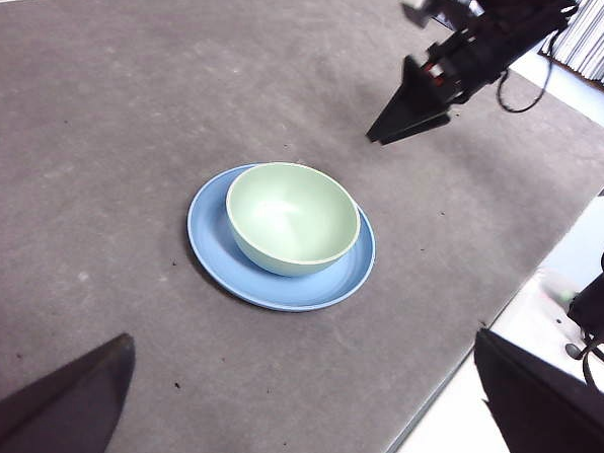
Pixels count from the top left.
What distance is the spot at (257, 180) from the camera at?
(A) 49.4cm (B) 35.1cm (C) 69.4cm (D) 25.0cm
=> A
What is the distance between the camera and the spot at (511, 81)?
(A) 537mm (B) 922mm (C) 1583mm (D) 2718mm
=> B
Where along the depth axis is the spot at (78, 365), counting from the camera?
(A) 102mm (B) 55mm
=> A
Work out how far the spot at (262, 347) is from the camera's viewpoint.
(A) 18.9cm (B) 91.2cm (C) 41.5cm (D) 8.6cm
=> C
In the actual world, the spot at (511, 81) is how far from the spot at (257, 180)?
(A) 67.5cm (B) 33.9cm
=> A
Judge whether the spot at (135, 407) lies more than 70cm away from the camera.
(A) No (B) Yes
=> A
